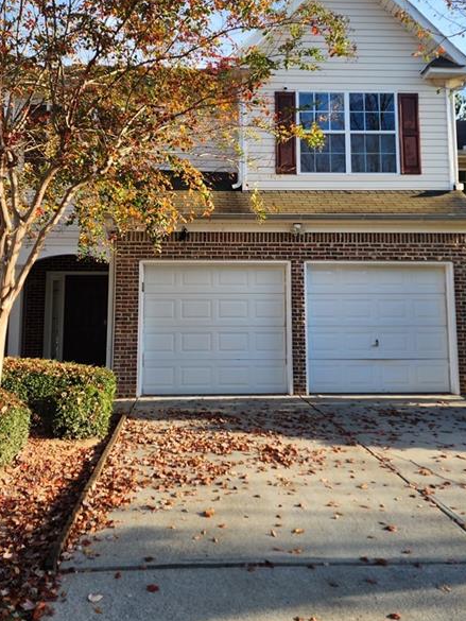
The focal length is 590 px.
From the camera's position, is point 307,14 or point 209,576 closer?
point 209,576

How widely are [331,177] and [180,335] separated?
4.23 m

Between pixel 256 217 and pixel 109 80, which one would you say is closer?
pixel 109 80

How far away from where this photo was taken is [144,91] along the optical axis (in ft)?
23.0

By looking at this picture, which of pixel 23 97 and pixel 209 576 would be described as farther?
pixel 23 97

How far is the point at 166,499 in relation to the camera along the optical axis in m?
5.38

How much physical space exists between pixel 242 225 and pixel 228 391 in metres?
3.00

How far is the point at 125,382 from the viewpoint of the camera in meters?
10.5

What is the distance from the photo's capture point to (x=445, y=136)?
11.6 meters

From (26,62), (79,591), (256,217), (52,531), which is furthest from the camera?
(256,217)

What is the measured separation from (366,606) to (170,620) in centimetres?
115

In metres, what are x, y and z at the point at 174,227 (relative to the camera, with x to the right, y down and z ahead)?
(-1.03, -1.46, 10.31)

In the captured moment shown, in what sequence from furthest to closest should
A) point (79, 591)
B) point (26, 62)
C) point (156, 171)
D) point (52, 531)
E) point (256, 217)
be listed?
point (256, 217) → point (156, 171) → point (26, 62) → point (52, 531) → point (79, 591)

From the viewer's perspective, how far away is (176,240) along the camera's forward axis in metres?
10.6

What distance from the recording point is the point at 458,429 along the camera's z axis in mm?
8425

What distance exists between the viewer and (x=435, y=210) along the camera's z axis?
1079cm

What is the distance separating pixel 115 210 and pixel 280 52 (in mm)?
3146

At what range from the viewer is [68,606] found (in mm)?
3491

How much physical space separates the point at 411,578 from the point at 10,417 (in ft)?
11.7

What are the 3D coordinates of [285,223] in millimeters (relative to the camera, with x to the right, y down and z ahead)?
(941, -1585, 10676)

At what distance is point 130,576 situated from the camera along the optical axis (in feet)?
12.8

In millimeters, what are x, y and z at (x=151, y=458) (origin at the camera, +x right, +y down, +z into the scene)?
(-912, 1634, 6656)

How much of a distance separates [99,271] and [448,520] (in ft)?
32.9
